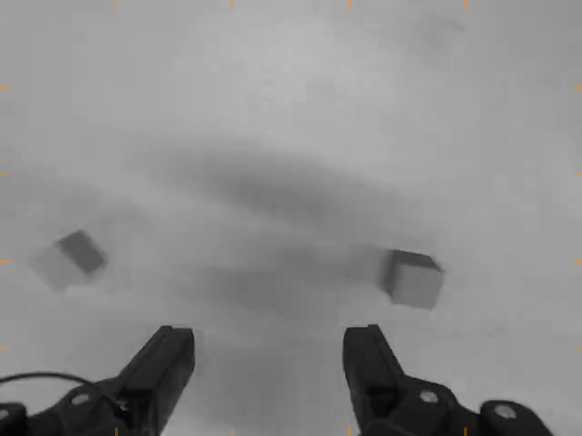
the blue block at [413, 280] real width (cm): 5.4
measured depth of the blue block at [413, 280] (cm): 27.6
